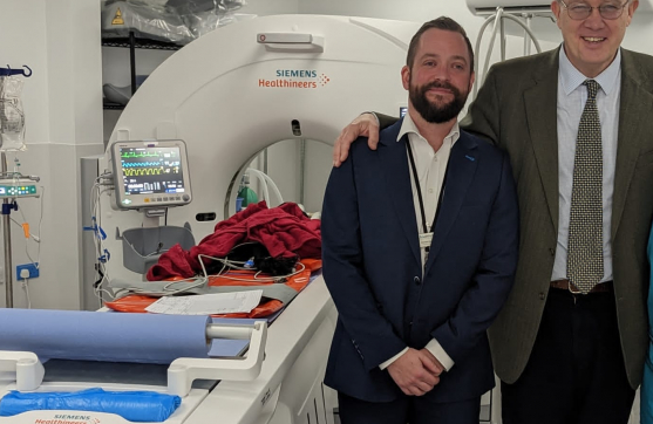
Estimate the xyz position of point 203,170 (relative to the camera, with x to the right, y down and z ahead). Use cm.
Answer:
(-47, -16, 330)

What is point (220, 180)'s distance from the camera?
3.34 m

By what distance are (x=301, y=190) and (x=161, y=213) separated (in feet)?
9.73

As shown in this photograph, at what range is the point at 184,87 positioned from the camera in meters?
3.23

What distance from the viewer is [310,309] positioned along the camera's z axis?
2177 millimetres

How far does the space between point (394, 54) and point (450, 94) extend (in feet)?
4.26

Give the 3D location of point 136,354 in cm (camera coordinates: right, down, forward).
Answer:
(-37, 28, 168)

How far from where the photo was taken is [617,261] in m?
1.67

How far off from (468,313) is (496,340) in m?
0.18

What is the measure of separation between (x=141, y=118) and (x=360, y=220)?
1.84 meters

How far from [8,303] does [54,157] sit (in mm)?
1104

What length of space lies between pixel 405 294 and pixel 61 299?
3.31 meters

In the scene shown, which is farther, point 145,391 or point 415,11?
point 415,11

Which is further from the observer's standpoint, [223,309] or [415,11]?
[415,11]

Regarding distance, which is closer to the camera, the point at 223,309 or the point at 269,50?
the point at 223,309

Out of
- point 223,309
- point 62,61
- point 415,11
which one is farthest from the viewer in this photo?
point 415,11

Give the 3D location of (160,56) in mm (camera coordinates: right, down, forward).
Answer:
(-1022, -955, 5300)

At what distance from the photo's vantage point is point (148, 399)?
5.05 feet

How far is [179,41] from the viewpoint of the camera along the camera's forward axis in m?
4.79

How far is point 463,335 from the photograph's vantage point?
65.2 inches

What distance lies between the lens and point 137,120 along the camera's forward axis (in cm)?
334

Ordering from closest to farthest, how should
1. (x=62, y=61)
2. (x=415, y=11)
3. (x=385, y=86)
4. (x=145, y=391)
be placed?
(x=145, y=391), (x=385, y=86), (x=62, y=61), (x=415, y=11)

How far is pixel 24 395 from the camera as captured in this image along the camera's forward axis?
1.62 meters
